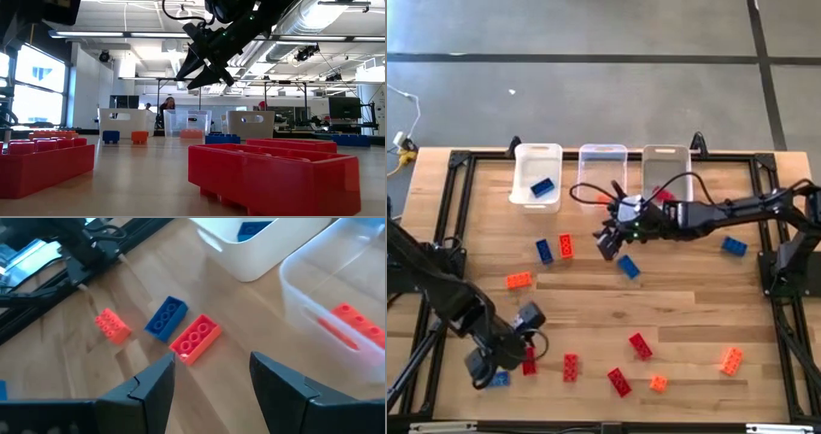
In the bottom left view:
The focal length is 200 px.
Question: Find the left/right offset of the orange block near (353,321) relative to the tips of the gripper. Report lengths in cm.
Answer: right: 14.9

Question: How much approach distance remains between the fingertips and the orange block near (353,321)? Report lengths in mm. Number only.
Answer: 91

